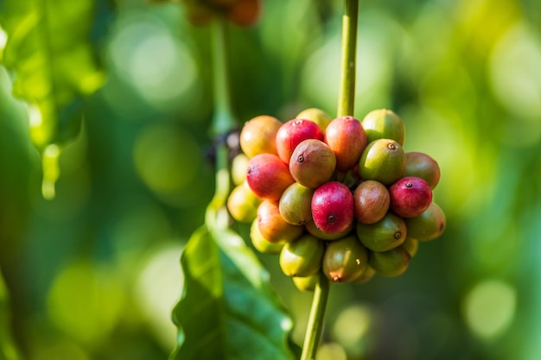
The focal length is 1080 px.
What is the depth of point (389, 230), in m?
0.285
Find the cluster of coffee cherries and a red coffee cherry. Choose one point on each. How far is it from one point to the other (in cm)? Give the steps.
Cluster of coffee cherries: pixel (334, 194), depth ≈ 28.0 cm
Red coffee cherry: pixel (346, 141), depth ≈ 28.5 cm
Gap in the image plane ≈ 1.4 cm
Depth gap = 28.5 - 28.0 = 0.5 cm
Total distance = √(gap in the image plane² + depth gap²) = √(1.4² + 0.5²) = 1.5 cm
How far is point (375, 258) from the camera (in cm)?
29.6
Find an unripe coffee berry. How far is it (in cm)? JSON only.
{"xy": [312, 163], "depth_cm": 28.0}
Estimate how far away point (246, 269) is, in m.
0.349
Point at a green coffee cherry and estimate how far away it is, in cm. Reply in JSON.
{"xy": [383, 233], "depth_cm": 28.5}
